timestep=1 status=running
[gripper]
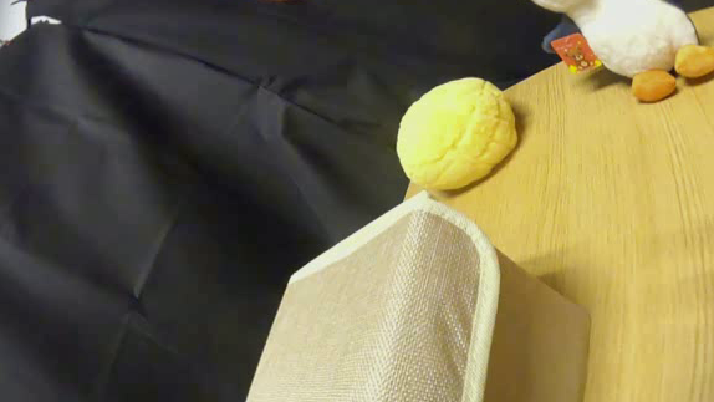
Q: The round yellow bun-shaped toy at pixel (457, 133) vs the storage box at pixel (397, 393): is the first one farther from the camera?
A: Yes
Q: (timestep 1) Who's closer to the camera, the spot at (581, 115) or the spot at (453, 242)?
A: spot at (453, 242)
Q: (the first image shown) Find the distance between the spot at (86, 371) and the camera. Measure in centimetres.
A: 58
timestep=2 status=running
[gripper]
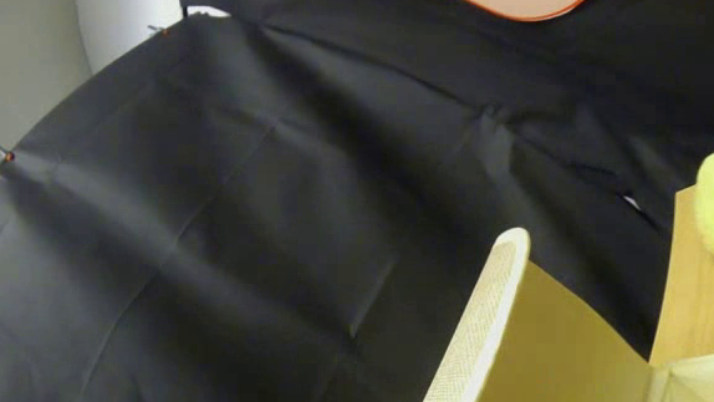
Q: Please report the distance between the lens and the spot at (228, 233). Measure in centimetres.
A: 70
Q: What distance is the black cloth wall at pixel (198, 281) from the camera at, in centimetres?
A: 64
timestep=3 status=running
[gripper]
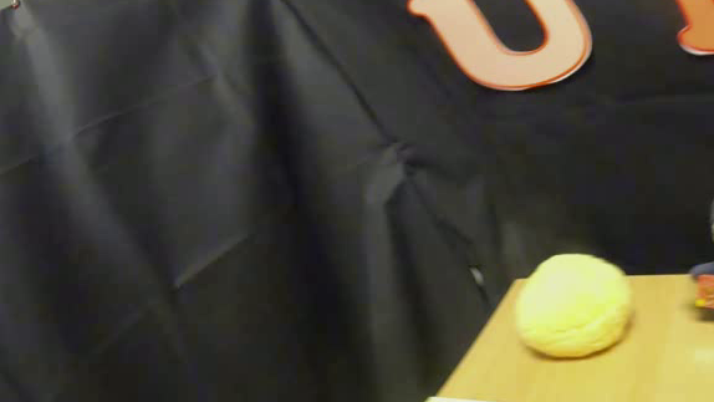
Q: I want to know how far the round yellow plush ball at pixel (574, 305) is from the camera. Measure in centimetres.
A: 46
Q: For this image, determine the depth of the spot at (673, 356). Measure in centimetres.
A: 36
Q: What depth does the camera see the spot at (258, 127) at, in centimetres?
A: 84
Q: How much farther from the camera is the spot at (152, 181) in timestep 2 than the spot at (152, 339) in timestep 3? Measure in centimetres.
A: 11
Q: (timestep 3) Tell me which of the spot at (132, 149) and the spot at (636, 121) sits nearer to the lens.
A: spot at (636, 121)
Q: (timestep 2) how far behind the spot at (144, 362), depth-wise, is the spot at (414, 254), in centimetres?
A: 16
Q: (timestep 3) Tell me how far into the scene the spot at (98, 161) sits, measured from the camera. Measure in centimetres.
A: 65
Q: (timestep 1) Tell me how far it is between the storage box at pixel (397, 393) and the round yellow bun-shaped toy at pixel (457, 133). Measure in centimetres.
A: 38
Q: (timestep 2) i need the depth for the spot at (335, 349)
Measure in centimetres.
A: 62
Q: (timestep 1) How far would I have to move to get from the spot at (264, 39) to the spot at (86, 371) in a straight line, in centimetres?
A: 83
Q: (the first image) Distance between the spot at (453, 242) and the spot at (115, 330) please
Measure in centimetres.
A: 71
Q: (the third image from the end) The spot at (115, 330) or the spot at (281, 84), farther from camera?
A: spot at (281, 84)
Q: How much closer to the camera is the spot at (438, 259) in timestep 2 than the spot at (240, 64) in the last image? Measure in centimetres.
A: 14
